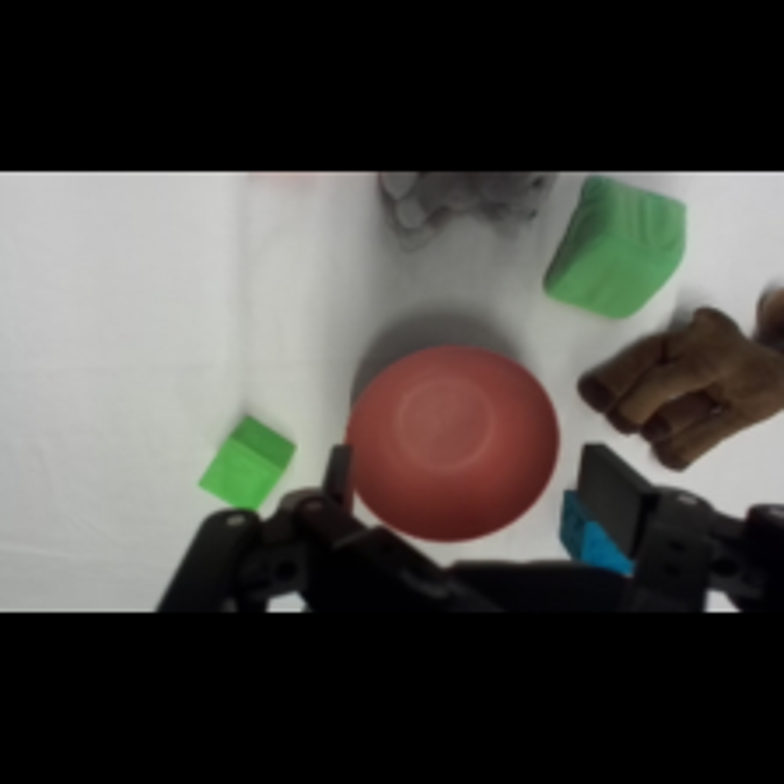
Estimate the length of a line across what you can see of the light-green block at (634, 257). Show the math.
Actual span ≈ 7.7 cm
Opposite edges: (573, 232), (670, 272)
Span in pixels = sqrt((670 - 573)^2 + (272 - 232)^2) = 105 px
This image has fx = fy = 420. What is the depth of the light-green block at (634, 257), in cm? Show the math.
Depth = focal length * actual span / span in pixels = 420 * 7.7 / 105 = 30.8 cm
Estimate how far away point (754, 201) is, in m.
0.344
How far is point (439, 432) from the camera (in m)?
0.400
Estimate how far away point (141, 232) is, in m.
0.358
